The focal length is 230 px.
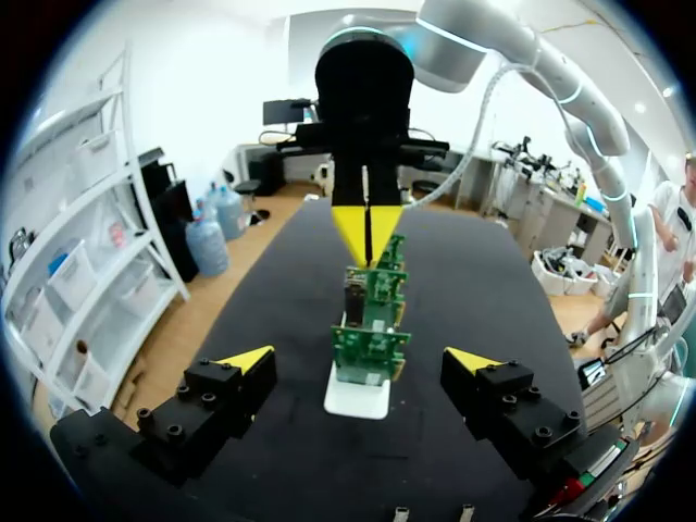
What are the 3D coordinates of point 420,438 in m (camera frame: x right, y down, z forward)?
(0.078, 0.216, 0.221)

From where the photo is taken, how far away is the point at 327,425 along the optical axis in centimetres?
23.5

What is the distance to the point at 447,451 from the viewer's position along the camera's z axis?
0.665 feet

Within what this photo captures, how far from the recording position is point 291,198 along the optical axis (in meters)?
2.564

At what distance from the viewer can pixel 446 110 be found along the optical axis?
216.6cm

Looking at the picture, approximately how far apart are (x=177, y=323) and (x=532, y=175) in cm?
302.6

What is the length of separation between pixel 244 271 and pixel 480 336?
1.599 m

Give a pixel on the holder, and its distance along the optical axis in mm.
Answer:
[358,395], 267 mm

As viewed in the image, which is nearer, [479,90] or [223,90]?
[223,90]

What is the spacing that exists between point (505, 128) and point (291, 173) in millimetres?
2907

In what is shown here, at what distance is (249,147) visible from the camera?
208.7 centimetres

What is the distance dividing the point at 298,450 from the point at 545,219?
2084 millimetres

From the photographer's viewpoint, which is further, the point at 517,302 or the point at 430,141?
the point at 517,302

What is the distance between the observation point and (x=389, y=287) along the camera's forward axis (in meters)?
0.249

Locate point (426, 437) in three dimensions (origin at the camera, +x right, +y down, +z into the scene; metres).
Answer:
(0.087, 0.216, 0.222)

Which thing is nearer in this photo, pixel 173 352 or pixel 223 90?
pixel 173 352

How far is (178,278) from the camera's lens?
1.183m

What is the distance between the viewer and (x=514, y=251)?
21.84 inches
